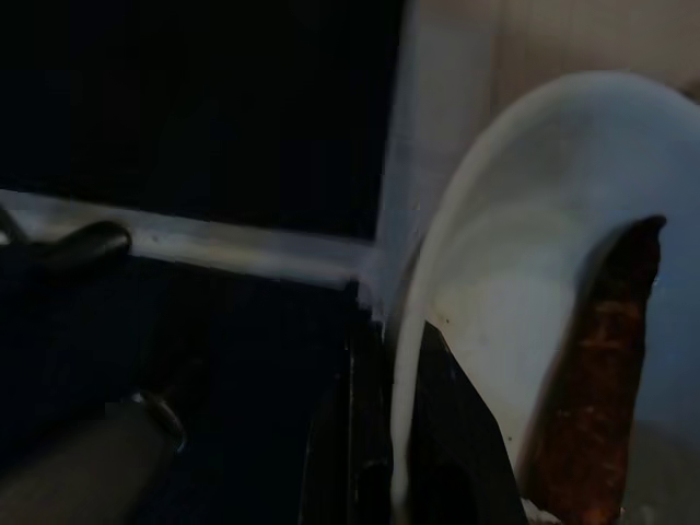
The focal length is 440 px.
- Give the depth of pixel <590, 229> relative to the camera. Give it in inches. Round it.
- 5 in
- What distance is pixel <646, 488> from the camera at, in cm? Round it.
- 12 cm
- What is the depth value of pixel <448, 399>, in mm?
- 69 mm
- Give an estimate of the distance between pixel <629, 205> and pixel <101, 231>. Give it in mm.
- 686 mm
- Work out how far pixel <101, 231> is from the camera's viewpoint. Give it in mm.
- 645 mm
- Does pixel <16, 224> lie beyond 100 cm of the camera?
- no
